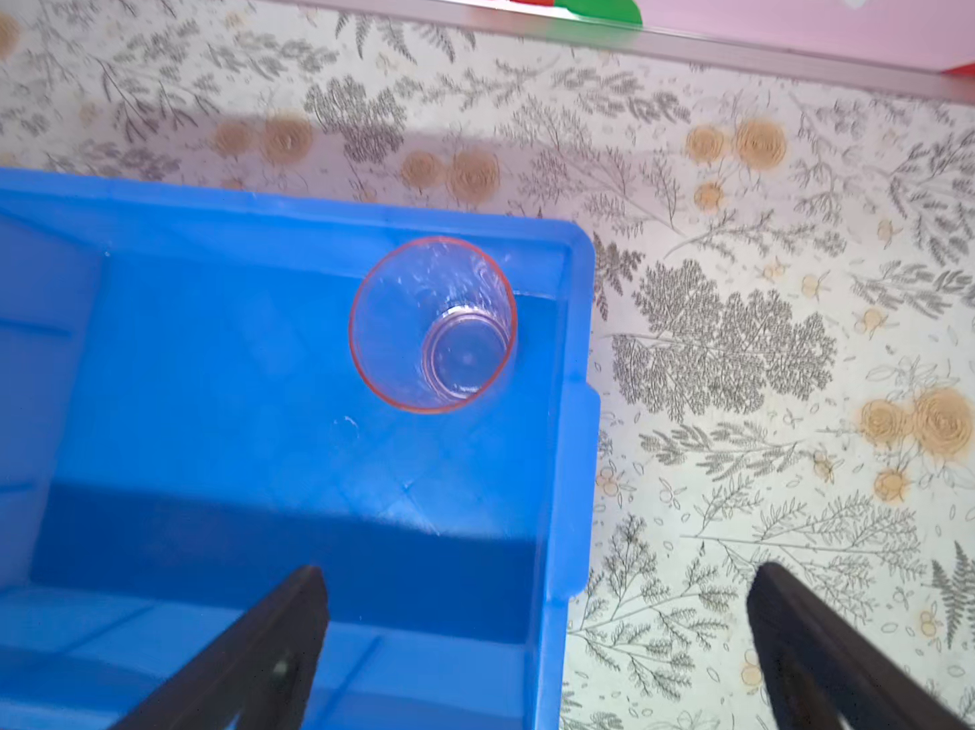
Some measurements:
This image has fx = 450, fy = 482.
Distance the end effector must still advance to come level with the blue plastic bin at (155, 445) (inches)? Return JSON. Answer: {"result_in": 7.2}
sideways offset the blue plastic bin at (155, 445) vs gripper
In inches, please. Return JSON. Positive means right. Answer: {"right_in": -10.1}
